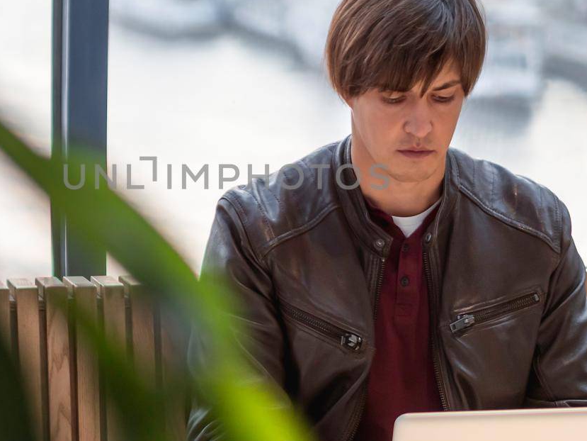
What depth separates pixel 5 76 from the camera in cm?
38

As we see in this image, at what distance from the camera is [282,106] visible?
22.7 feet

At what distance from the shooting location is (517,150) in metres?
7.35

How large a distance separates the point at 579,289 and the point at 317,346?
0.69 m

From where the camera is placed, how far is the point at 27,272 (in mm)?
2877

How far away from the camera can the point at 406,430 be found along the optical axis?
9.13ft

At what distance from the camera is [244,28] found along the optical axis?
680cm

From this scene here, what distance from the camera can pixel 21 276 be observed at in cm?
379

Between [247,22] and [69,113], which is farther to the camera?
[247,22]

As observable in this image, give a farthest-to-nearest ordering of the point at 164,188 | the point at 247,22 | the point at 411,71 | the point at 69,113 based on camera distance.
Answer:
the point at 247,22, the point at 69,113, the point at 411,71, the point at 164,188

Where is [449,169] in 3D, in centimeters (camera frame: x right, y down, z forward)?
(31, -10, 499)

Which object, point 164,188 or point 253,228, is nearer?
point 164,188

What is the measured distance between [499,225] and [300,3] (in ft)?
6.65

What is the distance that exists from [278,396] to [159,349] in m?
0.07

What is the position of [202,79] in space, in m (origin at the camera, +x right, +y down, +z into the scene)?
(-0.24, -0.38, 6.74)

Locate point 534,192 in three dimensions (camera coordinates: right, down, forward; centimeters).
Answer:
(49, -6, 510)

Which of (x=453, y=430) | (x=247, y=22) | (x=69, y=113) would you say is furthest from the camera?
(x=247, y=22)

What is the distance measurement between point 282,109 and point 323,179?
2056 millimetres

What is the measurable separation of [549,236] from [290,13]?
2.01 metres

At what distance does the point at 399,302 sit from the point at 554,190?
286 cm

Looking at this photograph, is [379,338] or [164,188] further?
[379,338]

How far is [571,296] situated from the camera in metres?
4.97

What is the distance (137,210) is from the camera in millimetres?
373
